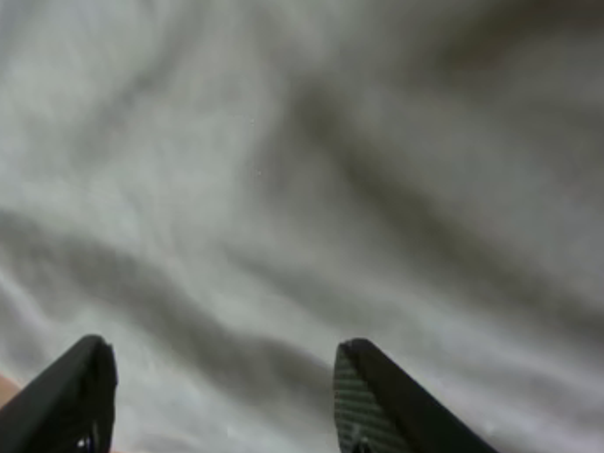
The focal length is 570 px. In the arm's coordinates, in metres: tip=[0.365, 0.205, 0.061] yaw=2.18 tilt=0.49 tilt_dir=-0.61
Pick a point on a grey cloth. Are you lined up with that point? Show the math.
Grey cloth: at (256, 102)
Where the gripper would land: (345, 159)
Offset right in the image ≈ -0.025 m
Offset up in the image ≈ 0.009 m
Image right, in the arm's axes = (cos(yaw), sin(yaw)) = (cos(2.18), sin(2.18)) = (-0.572, 0.820)
Image up, in the arm's axes = (-sin(yaw), cos(yaw)) = (-0.820, -0.572)
Move = offset right × image right + offset up × image up = -0.025 × (-0.572, 0.820) + 0.009 × (-0.820, -0.572) = (0.007, -0.026) m
Goal = tip + move = (0.365, 0.205) + (0.007, -0.026) = (0.372, 0.179) m
Distance to move = √(0.007² + (-0.026)²) = 0.027 m
Lined up (within 0.02 m)? 0.027 ≥ 0.02, so no
